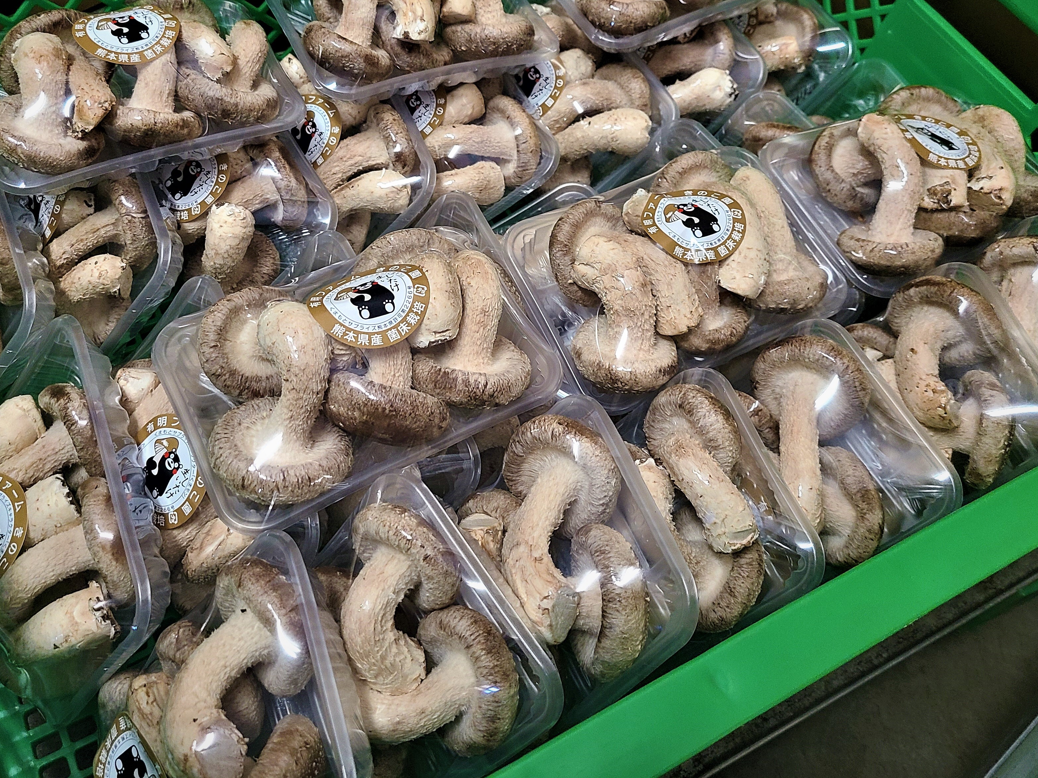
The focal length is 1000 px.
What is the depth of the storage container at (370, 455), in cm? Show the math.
Endpoints: (192, 451), (522, 298)
Physical span: about 12.4 cm
Apparent span = sqrt((522 - 192)^2 + (451 - 298)^2) = 364 px
Depth = focal length * physical span / apparent span = 1000 * 12.4 / 364 = 34.1 cm
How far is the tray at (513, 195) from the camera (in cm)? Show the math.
Endpoints: (431, 154), (517, 86)
Physical span: about 6.2 cm
Apparent span = sqrt((517 - 431)^2 + (154 - 86)^2) = 110 px
Depth = focal length * physical span / apparent span = 1000 * 6.2 / 110 = 56.4 cm
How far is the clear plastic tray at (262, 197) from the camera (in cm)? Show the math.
Endpoints: (176, 232), (333, 200)
Physical span: about 8.4 cm
Apparent span = sqrt((333 - 176)^2 + (232 - 200)^2) = 160 px
Depth = focal length * physical span / apparent span = 1000 * 8.4 / 160 = 52.5 cm
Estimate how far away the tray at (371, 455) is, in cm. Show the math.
Endpoints: (183, 430), (515, 275)
Physical span: about 12.5 cm
Apparent span = sqrt((515 - 183)^2 + (430 - 275)^2) = 366 px
Depth = focal length * physical span / apparent span = 1000 * 12.5 / 366 = 34.2 cm
